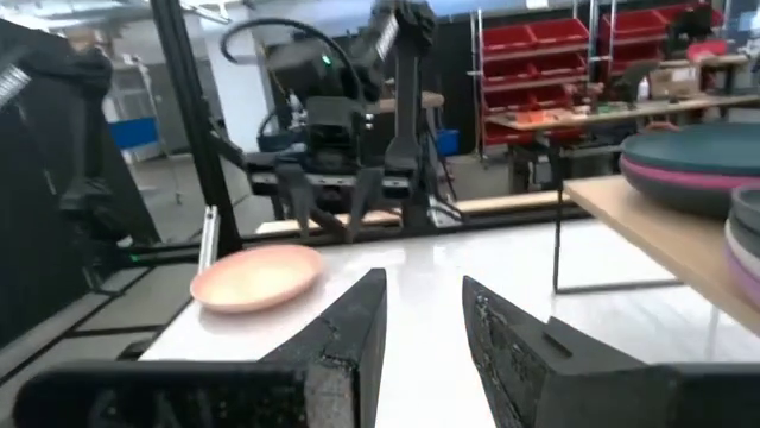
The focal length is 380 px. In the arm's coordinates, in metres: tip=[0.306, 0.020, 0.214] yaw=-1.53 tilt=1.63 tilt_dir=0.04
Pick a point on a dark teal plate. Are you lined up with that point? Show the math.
Dark teal plate: pixel (697, 148)
Where the gripper would land if lowered straight down: below the picture
Gap right in the picture ≈ 0.245 m
Gap up in the picture ≈ 0.213 m
Picture right, in the arm's axes = (cos(yaw), sin(yaw)) = (cos(-1.53), sin(-1.53)) = (0.041, -0.999)
Picture up, in the arm's axes = (-sin(yaw), cos(yaw)) = (0.999, 0.041)
Move = gap right × picture right + gap up × picture up = 0.245 × (0.041, -0.999) + 0.213 × (0.999, 0.041) = (0.223, -0.236) m
New position = tip + move = (0.306, 0.020) + (0.223, -0.236) = (0.529, -0.216) m
Distance to move = √(0.223² + (-0.236)²) = 0.325 m
Lined up (within 0.02 m)? 0.325 ≥ 0.02, so no
